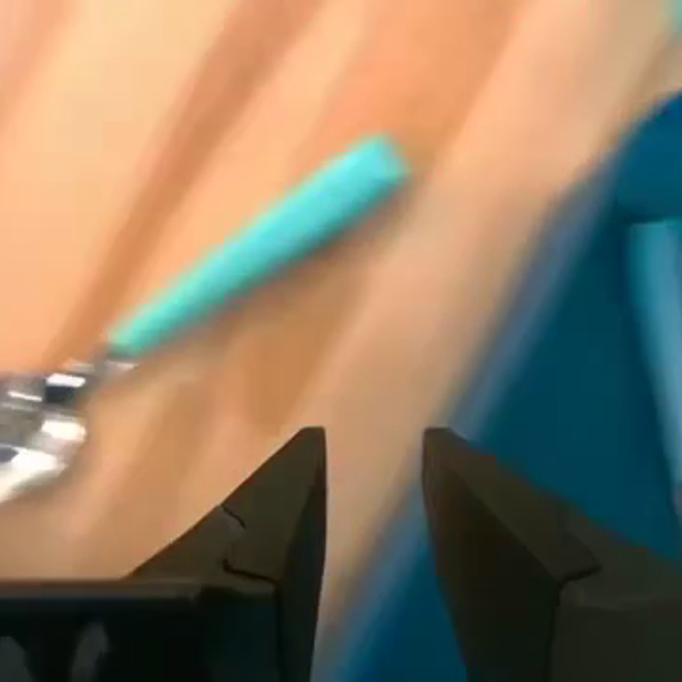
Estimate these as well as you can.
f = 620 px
Question: What is the fingertip distance to the pale blue handle at (665, 285)? Reply in plain English.
Answer: Around 14.8 cm to the pale blue handle at (665, 285).

Question: I need the approach-axis distance from the fingertips to the teal handle at (334, 197). Reply in plain English.
Answer: 11.1 cm along the approach axis.

Question: The gripper should point straight at the teal handle at (334, 197). How far must it move in each in-plane direction? Reply in plain English.
Answer: Needs 0.6 cm left and 3.2 cm up to point at the teal handle at (334, 197).

